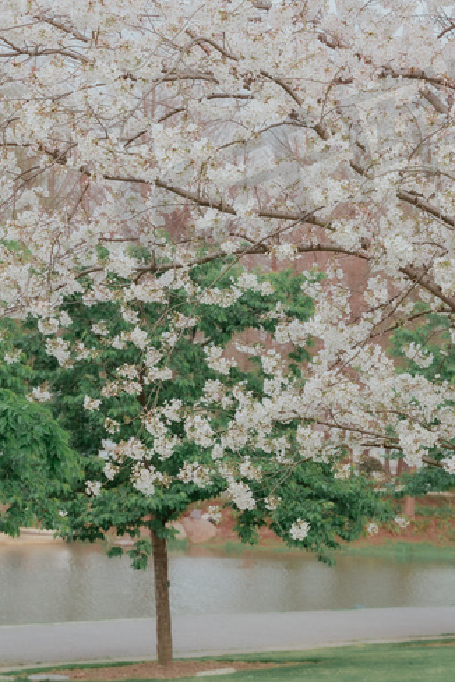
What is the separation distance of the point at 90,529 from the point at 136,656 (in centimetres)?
258

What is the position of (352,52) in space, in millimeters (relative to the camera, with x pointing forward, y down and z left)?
(7303, -1605, -690)

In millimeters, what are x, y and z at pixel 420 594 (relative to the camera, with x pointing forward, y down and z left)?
(31555, 5790, -4474)

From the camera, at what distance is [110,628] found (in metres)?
24.4

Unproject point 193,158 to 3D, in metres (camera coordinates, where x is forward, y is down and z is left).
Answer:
(6.73, -0.92, 0.18)

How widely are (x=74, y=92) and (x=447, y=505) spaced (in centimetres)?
3655

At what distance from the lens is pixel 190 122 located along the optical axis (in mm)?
6890

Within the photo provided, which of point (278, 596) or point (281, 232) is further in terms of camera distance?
point (278, 596)

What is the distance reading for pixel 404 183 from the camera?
7.23 meters

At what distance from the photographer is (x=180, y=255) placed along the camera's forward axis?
24.9ft

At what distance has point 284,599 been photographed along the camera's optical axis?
30400 millimetres

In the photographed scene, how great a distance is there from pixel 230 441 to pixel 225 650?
550 inches

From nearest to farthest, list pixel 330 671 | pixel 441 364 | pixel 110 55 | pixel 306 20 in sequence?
pixel 110 55 → pixel 306 20 → pixel 330 671 → pixel 441 364

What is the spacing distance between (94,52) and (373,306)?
106 inches

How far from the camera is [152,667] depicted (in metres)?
19.0

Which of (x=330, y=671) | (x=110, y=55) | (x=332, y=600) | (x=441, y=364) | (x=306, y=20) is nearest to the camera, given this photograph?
(x=110, y=55)

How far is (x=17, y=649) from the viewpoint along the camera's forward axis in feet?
69.7

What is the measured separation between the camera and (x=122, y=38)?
6814mm

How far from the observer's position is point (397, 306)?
7832 mm

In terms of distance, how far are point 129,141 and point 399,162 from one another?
4.96 ft

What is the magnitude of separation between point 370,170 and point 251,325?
11114 mm

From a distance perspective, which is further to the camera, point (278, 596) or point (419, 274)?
point (278, 596)

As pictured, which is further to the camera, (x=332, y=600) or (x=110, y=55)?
(x=332, y=600)
